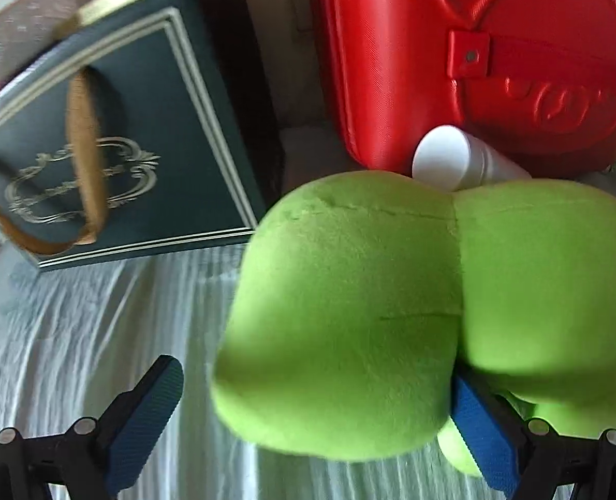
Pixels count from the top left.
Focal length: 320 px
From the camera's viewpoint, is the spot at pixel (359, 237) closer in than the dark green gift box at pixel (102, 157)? Yes.
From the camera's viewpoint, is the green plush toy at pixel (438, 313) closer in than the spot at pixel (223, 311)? Yes.
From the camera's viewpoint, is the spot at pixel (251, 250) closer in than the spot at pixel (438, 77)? Yes.
